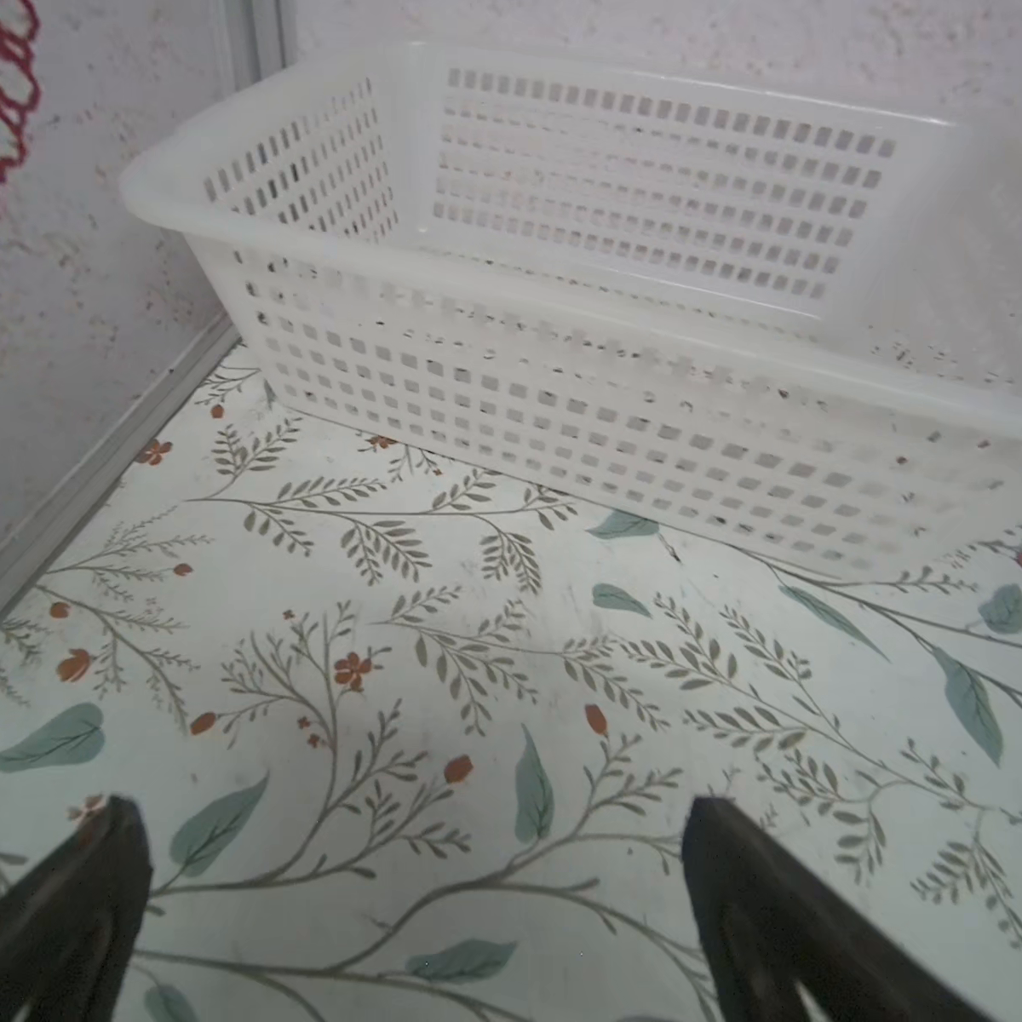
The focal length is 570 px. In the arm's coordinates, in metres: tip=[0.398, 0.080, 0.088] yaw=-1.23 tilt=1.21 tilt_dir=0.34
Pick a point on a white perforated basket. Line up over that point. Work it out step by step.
White perforated basket: at (896, 285)
Spot straight below the gripper: (418, 931)
Gap right in the picture ≈ 0.265 m
Gap up in the picture ≈ 0.268 m
Picture right, in the arm's axes = (cos(yaw), sin(yaw)) = (cos(-1.23), sin(-1.23)) = (0.334, -0.942)
Picture up, in the arm's axes = (-sin(yaw), cos(yaw)) = (0.942, 0.334)
Move = gap right × picture right + gap up × picture up = 0.265 × (0.334, -0.942) + 0.268 × (0.942, 0.334) = (0.341, -0.160) m
New position = tip + move = (0.398, 0.080) + (0.341, -0.160) = (0.739, -0.080) m
Length of the move = √(0.341² + (-0.160)²) = 0.377 m
Lined up before moving (within 0.02 m)? 0.377 ≥ 0.02, so no
